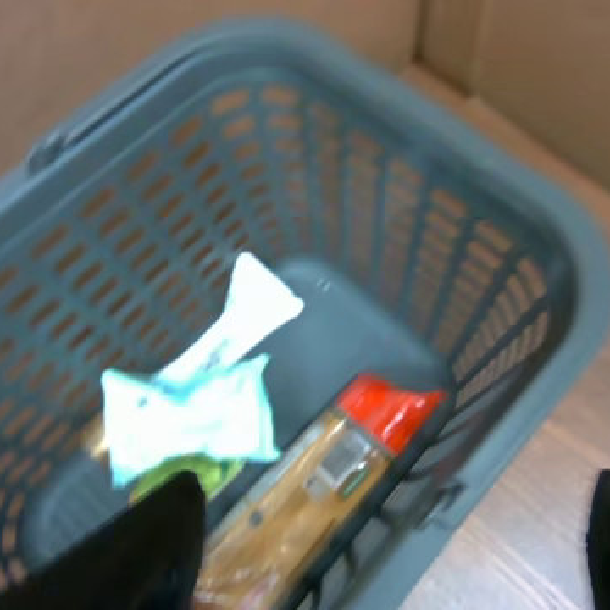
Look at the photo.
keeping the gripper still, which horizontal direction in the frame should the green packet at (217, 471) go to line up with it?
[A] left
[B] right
[B] right
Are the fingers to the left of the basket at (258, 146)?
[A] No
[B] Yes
[A] No
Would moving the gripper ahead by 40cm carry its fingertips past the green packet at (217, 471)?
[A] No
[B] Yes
[B] Yes
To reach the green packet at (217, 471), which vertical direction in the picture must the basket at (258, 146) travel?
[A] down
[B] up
[A] down
